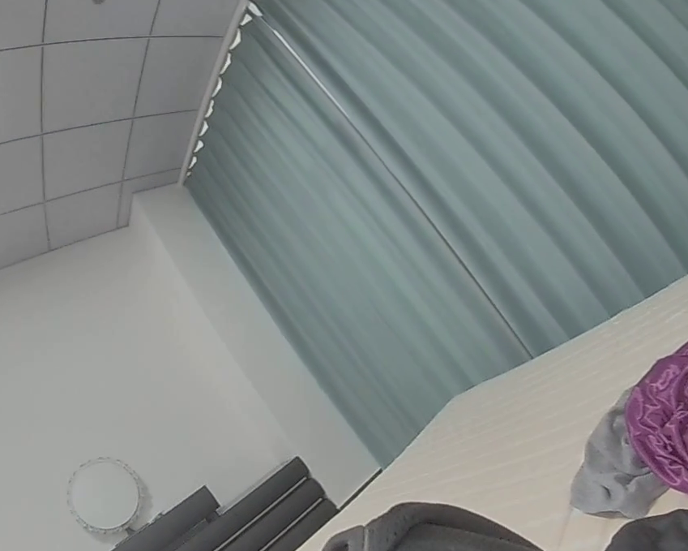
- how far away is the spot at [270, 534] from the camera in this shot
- 94 inches
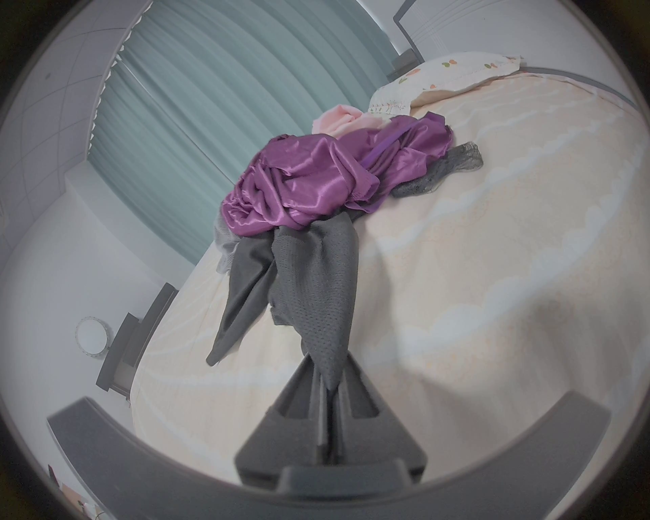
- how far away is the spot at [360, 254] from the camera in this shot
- 6 inches
